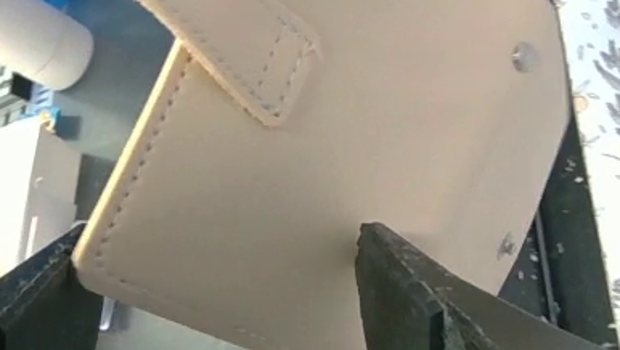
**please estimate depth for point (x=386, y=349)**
12.3 cm

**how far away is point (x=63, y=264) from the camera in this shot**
11.6 cm

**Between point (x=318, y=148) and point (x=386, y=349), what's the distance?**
4.3 cm

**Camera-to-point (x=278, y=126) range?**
13.6 cm

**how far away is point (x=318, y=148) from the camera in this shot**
14.4 cm

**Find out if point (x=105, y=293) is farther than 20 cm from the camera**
No

